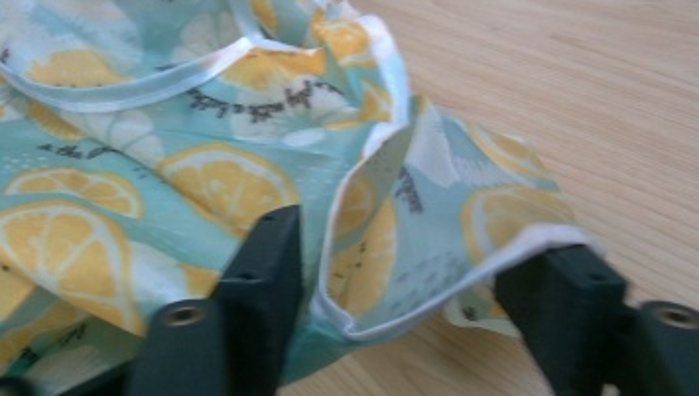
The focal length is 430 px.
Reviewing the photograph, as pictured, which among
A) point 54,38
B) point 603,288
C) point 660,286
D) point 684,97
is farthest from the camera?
point 684,97

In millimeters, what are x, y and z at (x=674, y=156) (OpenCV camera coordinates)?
(153, -19, 195)

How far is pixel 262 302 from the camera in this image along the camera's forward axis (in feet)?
0.234

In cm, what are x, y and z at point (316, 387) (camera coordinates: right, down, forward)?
(-1.2, 6.9, 15.4)

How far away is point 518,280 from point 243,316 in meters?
0.056

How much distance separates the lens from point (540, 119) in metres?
0.223

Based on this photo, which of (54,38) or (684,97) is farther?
(684,97)

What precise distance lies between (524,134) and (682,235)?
8.2cm

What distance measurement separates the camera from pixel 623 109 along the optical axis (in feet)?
0.717

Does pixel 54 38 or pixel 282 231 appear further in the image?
pixel 54 38

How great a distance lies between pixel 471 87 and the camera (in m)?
0.247

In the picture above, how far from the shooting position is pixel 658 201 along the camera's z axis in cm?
18.1

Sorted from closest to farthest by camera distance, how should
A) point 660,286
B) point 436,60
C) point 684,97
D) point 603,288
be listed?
point 603,288 < point 660,286 < point 684,97 < point 436,60

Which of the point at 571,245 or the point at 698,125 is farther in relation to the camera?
the point at 698,125

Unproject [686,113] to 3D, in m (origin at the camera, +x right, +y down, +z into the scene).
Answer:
(0.171, -0.043, 0.211)

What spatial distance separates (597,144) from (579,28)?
10.6 centimetres

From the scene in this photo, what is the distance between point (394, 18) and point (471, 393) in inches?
10.08

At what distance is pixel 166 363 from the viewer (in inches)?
2.26

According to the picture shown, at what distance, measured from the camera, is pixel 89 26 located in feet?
0.620

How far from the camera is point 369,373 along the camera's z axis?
0.154 meters

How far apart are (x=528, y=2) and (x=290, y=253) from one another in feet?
0.951

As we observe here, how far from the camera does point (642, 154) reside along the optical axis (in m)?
0.198

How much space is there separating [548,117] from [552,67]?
44mm
